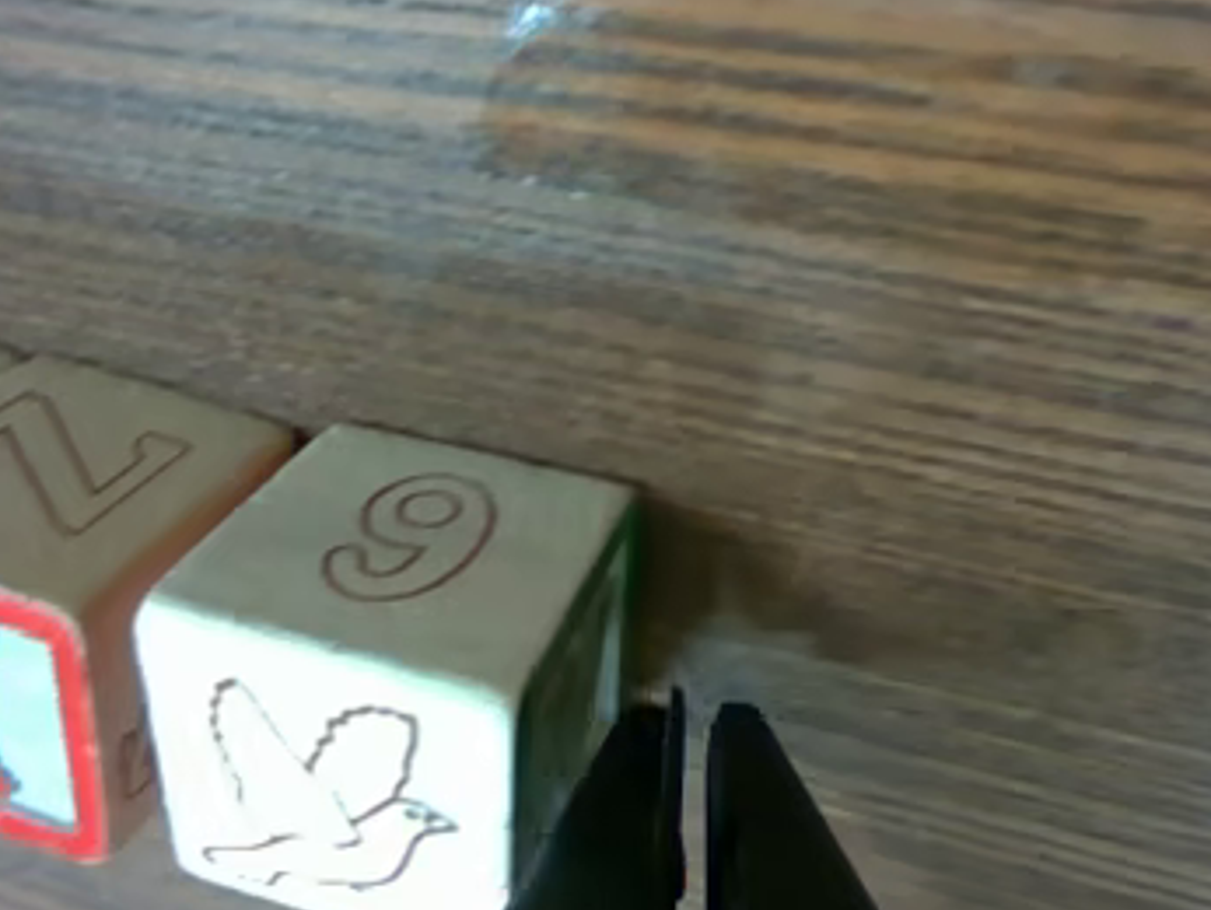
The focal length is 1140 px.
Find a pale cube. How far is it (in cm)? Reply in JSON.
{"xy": [372, 677], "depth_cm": 8.1}
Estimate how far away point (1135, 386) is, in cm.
8.6
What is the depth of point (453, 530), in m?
0.09
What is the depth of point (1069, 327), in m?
0.09
